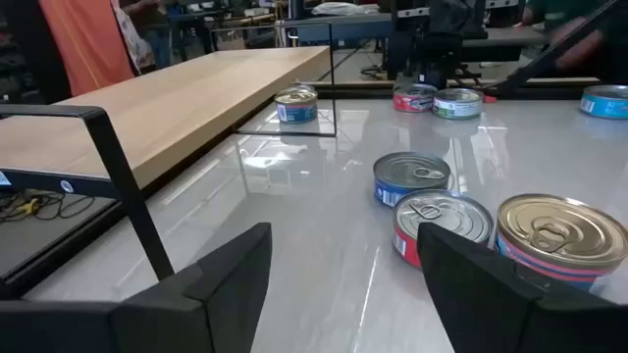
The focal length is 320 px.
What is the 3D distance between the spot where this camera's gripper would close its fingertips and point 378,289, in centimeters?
18.3

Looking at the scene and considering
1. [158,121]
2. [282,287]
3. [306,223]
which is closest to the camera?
[158,121]

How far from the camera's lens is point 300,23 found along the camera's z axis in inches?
42.11

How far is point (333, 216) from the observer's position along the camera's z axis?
36.6 centimetres

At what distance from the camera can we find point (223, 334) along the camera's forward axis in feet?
0.22

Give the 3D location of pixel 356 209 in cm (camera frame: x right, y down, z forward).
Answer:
(4.7, 3.5, 37.3)

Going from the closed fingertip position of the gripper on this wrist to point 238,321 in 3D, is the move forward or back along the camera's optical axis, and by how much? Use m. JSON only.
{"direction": "back", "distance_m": 0.034}

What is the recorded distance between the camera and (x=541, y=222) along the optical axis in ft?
0.88

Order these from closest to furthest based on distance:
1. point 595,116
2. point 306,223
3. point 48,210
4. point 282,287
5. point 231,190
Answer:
point 282,287, point 306,223, point 231,190, point 595,116, point 48,210

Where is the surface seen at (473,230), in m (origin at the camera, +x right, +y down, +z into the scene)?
(0.135, 0.044, 0.272)

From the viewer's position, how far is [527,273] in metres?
0.07

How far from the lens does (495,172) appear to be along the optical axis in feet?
1.35

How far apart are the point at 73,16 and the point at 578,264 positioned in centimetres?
373.7

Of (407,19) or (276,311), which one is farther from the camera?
(407,19)

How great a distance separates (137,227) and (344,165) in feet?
1.09

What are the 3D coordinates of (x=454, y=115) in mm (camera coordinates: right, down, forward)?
(248, -116, 569)

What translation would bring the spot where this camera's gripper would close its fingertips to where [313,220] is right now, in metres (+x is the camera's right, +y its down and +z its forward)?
(-0.014, 0.027, 0.252)

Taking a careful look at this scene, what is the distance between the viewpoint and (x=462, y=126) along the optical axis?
545mm

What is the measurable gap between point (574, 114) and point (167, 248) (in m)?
0.68

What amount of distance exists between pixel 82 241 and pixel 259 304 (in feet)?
1.19

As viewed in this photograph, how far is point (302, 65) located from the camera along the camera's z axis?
38.2 centimetres

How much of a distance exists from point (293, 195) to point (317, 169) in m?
0.07

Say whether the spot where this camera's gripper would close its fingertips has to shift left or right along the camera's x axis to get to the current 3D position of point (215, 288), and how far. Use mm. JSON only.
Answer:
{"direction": "left", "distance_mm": 30}

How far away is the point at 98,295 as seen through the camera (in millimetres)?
293

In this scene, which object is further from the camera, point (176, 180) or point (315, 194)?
point (176, 180)

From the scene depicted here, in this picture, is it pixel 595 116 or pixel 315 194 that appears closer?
pixel 315 194

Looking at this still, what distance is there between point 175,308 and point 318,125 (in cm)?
57.3
